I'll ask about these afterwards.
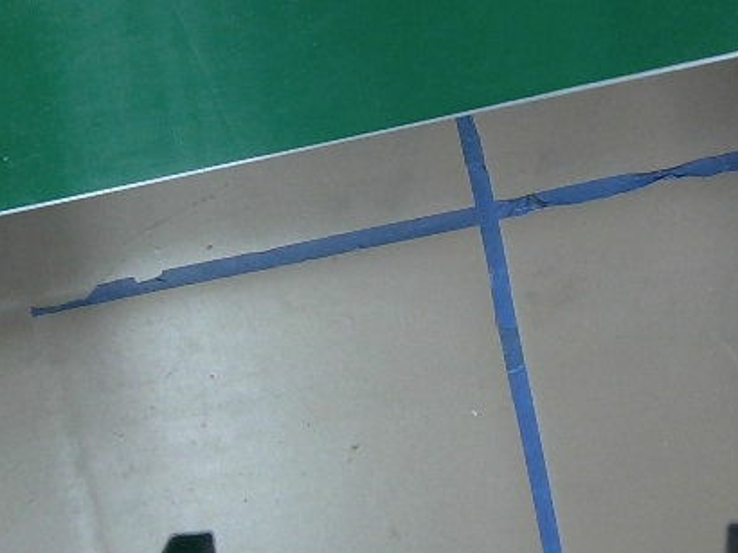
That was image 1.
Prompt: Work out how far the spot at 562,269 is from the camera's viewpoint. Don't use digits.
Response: forty-four centimetres

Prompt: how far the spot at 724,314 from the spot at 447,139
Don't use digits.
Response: seventeen centimetres

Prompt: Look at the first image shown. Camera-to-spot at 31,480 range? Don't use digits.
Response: forty-eight centimetres

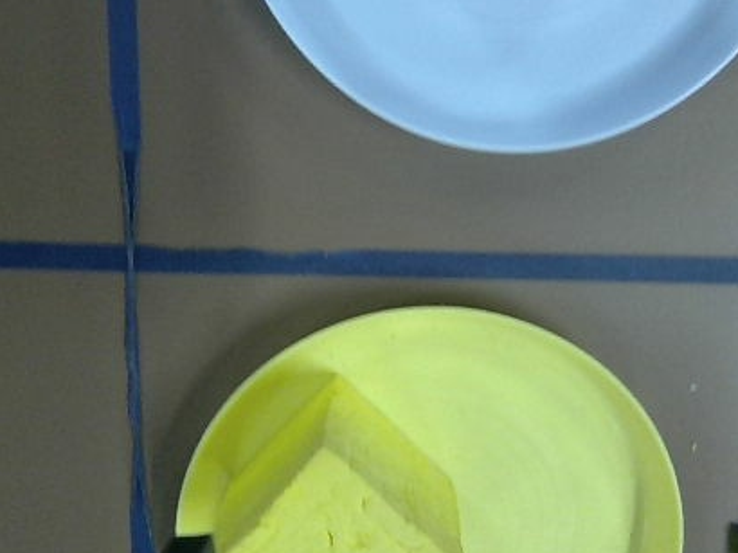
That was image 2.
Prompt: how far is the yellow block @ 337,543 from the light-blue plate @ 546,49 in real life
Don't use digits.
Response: nineteen centimetres

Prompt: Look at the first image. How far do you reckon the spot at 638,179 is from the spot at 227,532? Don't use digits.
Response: thirty centimetres

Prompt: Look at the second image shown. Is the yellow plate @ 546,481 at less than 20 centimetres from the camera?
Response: no

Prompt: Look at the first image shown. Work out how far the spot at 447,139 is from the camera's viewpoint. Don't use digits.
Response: forty-three centimetres

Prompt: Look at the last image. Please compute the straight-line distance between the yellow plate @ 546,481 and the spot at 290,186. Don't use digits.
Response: sixteen centimetres

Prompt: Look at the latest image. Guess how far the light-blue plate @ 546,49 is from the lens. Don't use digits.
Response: thirty centimetres

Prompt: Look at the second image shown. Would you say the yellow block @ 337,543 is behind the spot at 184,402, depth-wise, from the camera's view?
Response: no

